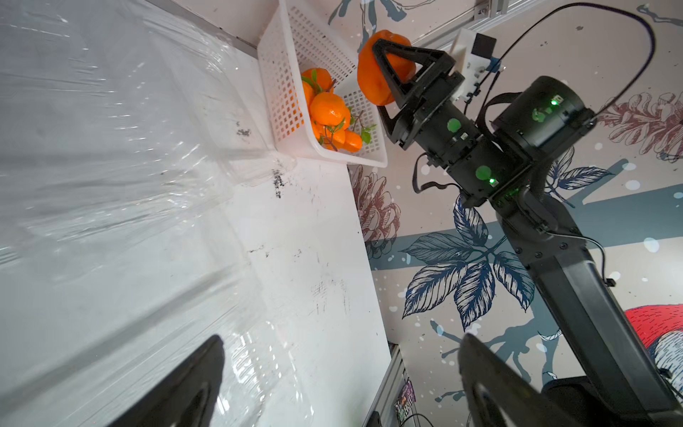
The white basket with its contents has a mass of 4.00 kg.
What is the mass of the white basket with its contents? 4.00 kg
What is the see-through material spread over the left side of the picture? It is a sheet of clear plastic.
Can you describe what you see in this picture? A black robot arm holds an orange item above a white perforated basket of orange produce, beside a white surface partly covered with clear plastic and a wall with a leafy pattern.
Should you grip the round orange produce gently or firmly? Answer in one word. Gently
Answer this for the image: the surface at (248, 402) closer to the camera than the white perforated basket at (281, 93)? yes
